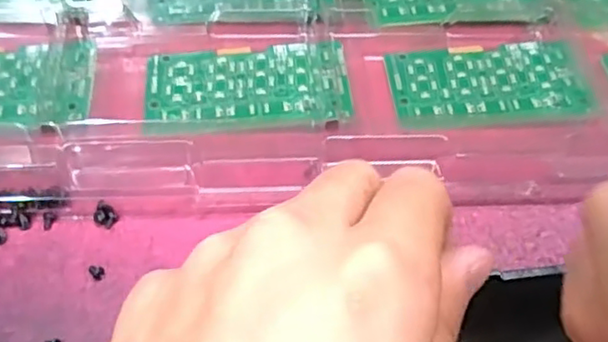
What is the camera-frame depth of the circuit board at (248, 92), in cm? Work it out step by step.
Edges: (144, 98), (349, 80)
Real size parallel to the image plane ≈ 9.6 cm
Size in pixels = sqrt((349 - 144)^2 + (98 - 80)^2) = 206 px
Focal length ≈ 640 px
Distance = focal length * real size / size in pixels = 640 * 9.6 / 206 = 29.8 cm
